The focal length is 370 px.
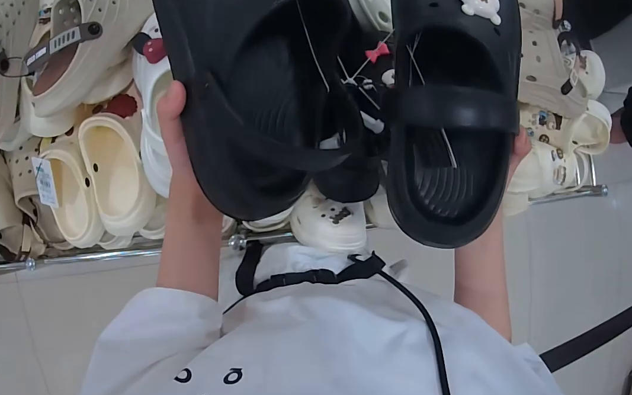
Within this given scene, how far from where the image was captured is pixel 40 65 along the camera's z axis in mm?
345

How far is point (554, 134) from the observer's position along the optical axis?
557 millimetres

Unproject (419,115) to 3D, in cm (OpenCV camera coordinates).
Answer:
(6.0, -4.7, 20.1)

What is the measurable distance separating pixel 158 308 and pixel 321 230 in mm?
248

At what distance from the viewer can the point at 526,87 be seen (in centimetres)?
48.5

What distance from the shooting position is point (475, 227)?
25.3 cm

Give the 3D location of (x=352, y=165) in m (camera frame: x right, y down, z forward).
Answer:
(0.049, -0.042, 0.477)

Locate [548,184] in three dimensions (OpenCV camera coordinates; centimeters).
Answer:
(41.4, -2.9, 55.0)

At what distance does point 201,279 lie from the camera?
0.317m

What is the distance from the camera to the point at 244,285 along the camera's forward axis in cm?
41.2

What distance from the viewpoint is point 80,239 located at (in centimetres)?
48.7

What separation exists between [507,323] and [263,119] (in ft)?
1.098

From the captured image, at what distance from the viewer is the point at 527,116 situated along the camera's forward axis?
56.6 cm

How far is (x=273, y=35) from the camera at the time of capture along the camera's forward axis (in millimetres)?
251
